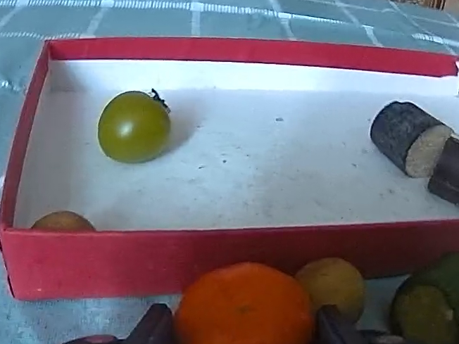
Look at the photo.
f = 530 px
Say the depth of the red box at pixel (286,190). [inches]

10.0 inches

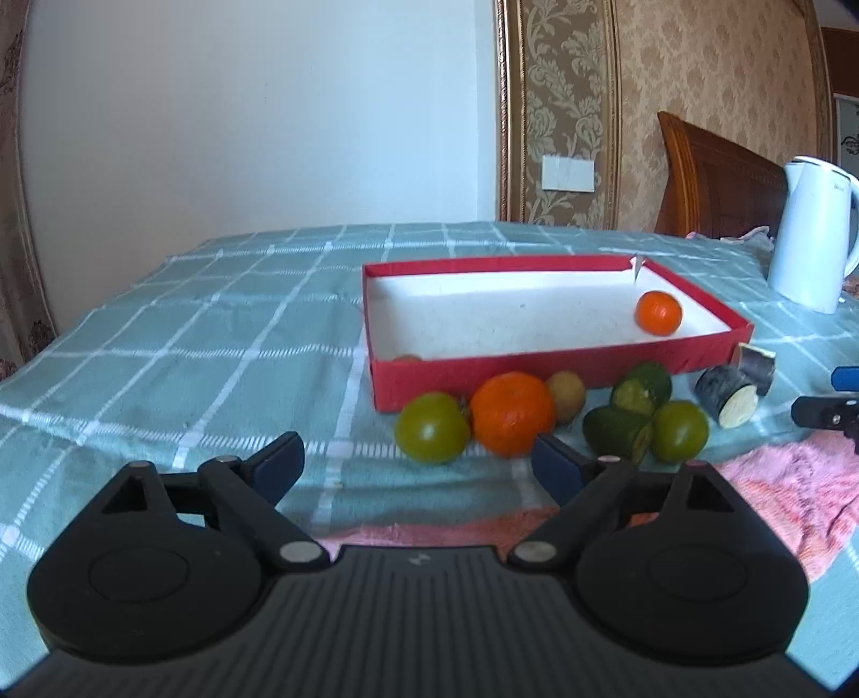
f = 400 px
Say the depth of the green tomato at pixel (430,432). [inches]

6.9 inches

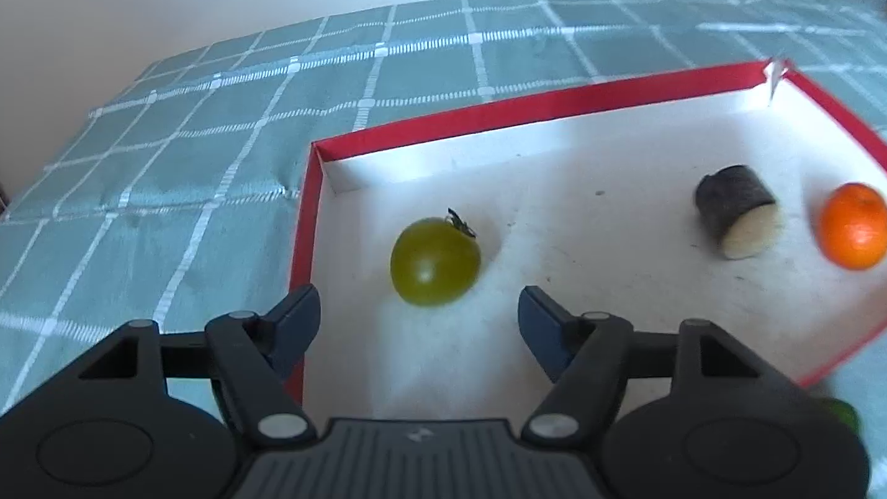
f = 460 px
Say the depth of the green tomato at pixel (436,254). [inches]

6.6 inches

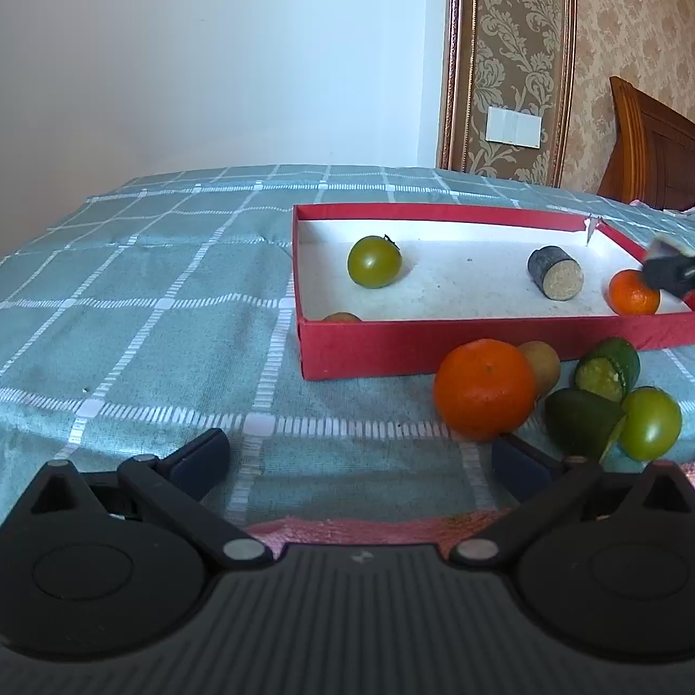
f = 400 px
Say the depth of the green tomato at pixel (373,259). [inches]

9.8 inches

